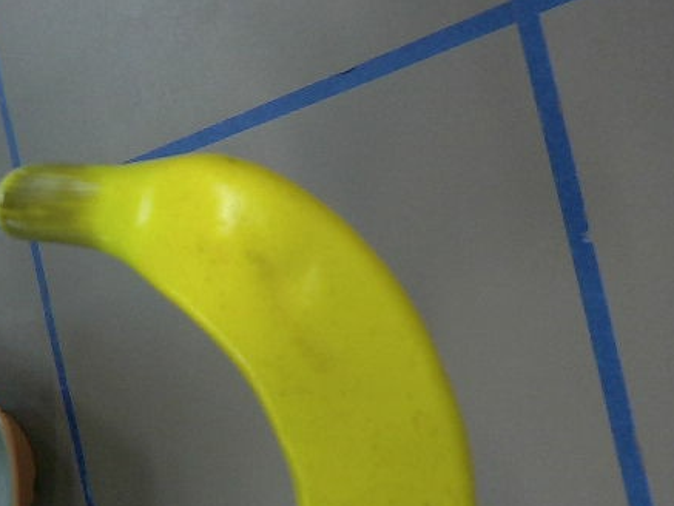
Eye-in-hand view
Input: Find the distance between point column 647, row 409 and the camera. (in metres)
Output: 0.307 metres.
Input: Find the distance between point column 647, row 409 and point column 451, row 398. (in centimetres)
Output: 22.4 centimetres.
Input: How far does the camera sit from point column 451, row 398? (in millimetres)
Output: 119 millimetres.
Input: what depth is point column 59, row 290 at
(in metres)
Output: 0.544 metres.
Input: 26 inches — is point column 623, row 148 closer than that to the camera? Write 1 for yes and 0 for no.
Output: 1
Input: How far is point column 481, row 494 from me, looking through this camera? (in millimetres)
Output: 357 millimetres.
